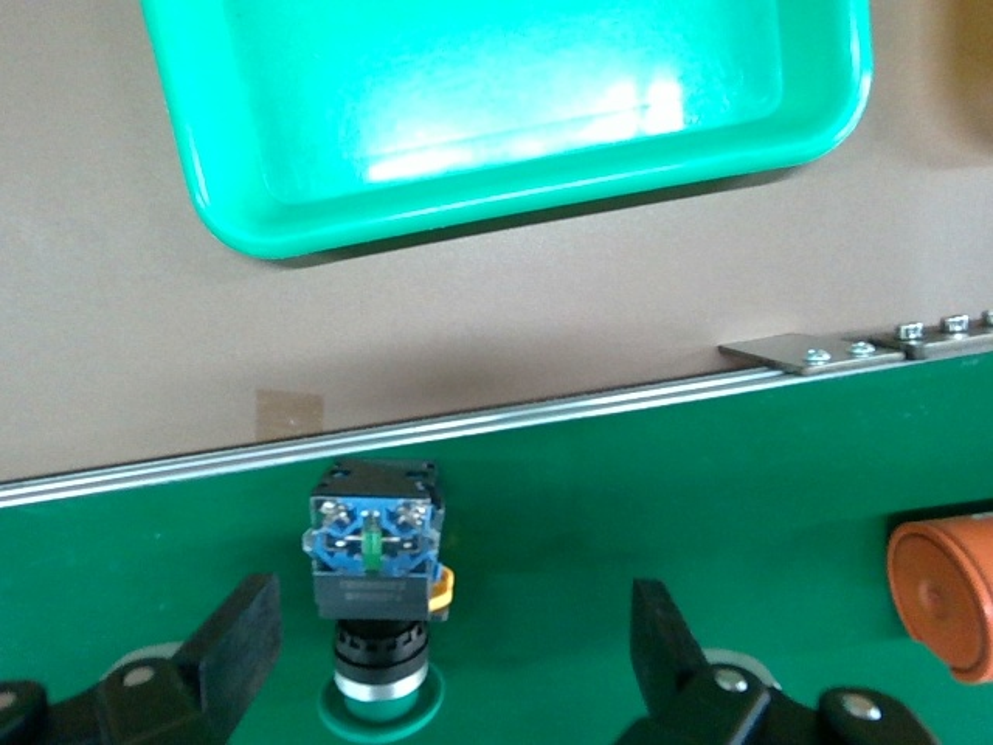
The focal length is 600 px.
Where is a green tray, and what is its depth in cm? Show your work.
Pixel: (335, 123)
Edges: (174, 128), (852, 128)
Apparent size = 852 - 174 = 678 px
Actual size ≈ 24.8 cm
Distance = focal length · actual size / apparent size = 600 · 24.8 / 678 = 21.9 cm
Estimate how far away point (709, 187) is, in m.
0.245
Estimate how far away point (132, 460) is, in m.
0.266
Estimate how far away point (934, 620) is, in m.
0.181
